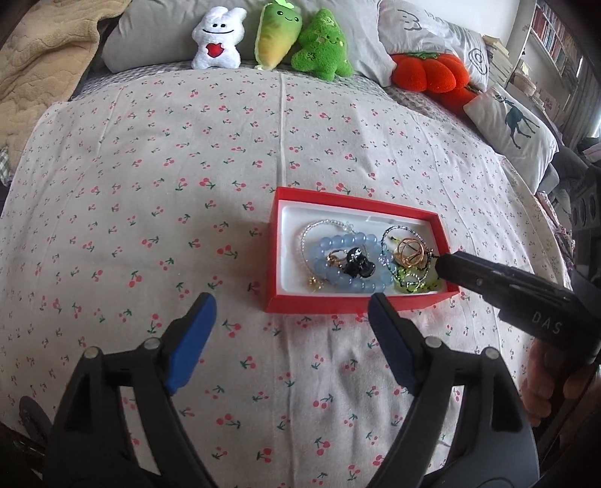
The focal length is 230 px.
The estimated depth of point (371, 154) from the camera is 0.32 metres.
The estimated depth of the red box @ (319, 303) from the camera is 0.17 metres.
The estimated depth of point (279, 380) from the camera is 0.16 metres.
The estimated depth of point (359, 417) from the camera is 0.15 metres.
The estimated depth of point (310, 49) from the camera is 0.41 metres.
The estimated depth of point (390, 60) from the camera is 0.54 metres.
